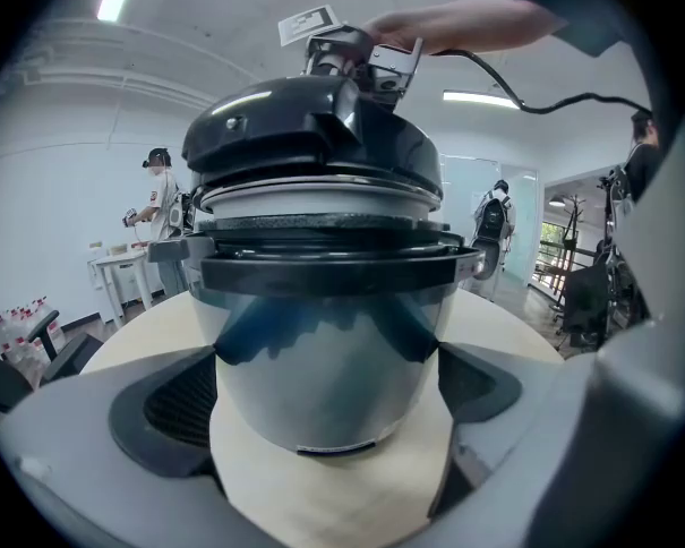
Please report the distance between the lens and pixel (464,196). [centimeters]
285.2 centimeters
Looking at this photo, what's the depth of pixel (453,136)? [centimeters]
256.2 centimeters
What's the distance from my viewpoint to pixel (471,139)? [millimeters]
2435 millimeters
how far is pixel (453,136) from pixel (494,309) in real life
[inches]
160.9 inches
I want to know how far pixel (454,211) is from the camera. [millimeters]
3024 millimeters
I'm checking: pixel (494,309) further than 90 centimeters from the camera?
No
